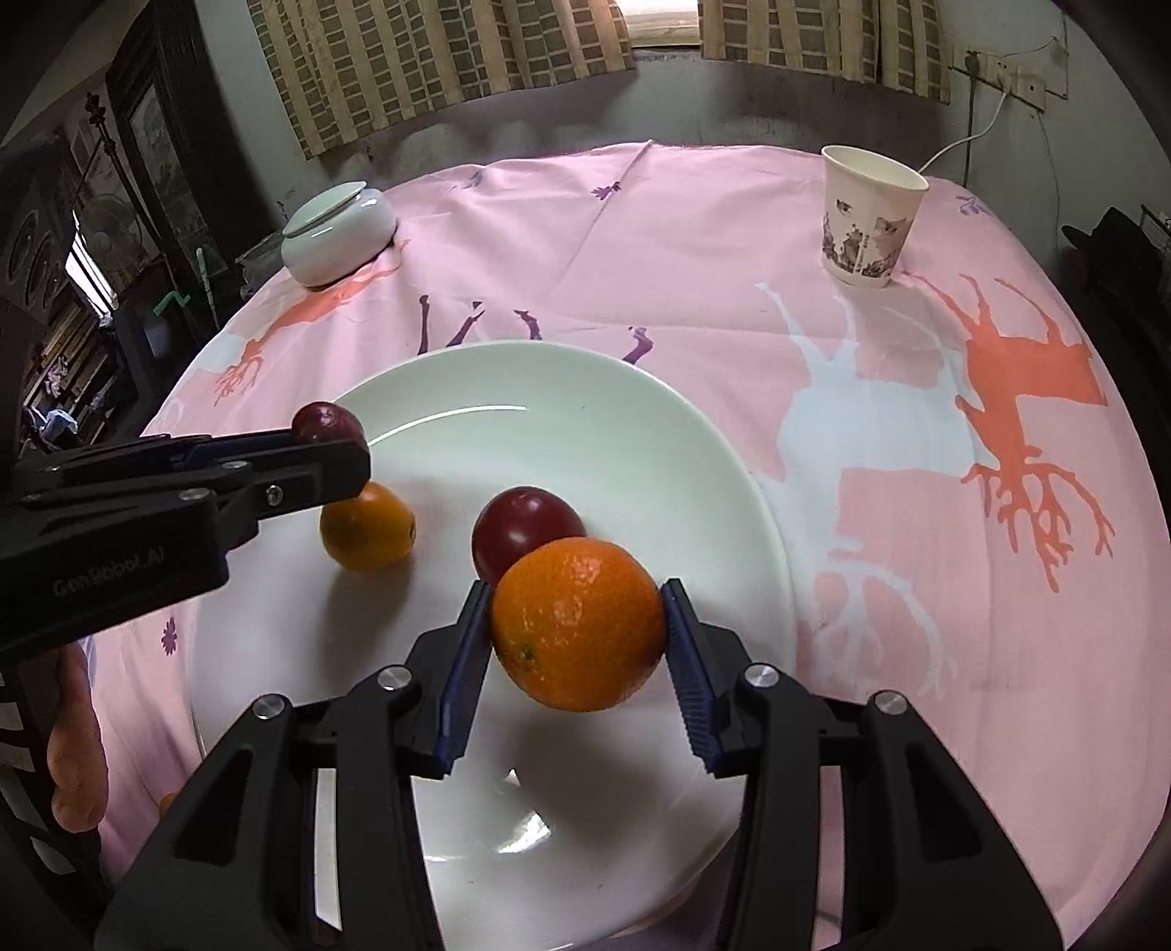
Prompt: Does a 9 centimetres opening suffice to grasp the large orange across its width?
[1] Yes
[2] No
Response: 1

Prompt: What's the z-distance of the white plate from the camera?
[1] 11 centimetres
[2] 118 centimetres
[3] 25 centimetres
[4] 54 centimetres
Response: 1

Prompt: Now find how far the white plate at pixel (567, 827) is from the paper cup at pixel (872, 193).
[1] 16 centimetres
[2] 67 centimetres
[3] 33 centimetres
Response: 3

